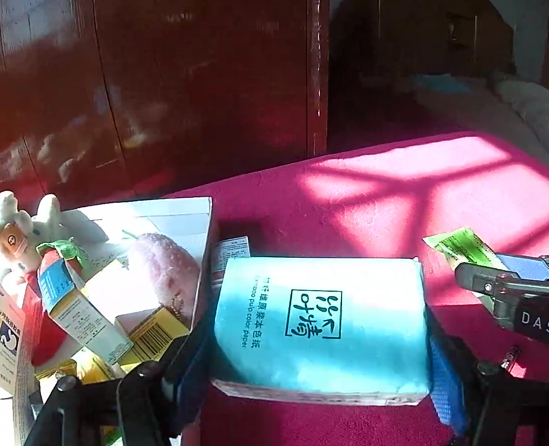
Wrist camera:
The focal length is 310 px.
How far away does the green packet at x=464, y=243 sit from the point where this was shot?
0.208 metres.
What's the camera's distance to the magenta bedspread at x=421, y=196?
0.324 metres.
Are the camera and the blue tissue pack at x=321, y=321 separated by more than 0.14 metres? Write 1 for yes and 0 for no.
0
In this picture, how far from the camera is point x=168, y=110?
0.317 metres.
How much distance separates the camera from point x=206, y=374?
0.089 metres.
